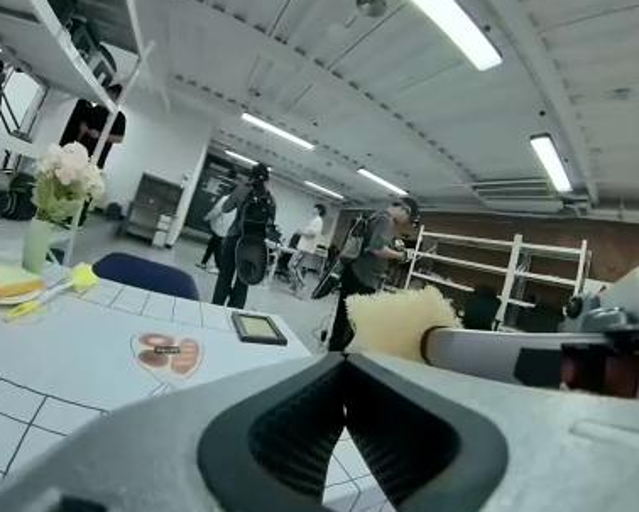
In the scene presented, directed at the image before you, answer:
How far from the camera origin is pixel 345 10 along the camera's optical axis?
5.170ft

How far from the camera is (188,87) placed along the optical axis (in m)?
3.47

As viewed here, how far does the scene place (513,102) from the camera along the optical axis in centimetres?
184.5

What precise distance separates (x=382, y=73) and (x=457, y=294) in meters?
3.42

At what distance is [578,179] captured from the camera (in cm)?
235.4

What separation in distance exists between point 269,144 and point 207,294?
308.0 cm

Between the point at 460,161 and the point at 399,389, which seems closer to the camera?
the point at 399,389

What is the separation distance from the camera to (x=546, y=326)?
246.3 centimetres

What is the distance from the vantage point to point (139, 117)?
3735 millimetres

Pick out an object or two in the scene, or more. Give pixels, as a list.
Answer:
- white ribbed ceiling (612, 22)

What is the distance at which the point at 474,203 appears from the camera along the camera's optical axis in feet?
13.80

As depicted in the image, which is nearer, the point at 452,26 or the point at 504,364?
the point at 504,364

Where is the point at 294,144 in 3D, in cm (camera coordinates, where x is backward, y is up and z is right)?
(-438.2, 202.5, -47.1)

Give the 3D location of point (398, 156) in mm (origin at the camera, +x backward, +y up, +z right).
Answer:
(-3910, 1658, 1300)

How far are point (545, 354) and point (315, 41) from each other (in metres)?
2.94

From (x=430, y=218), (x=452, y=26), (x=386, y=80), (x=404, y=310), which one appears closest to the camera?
(x=404, y=310)

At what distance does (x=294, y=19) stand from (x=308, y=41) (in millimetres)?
294

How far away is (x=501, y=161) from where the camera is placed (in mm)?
2940
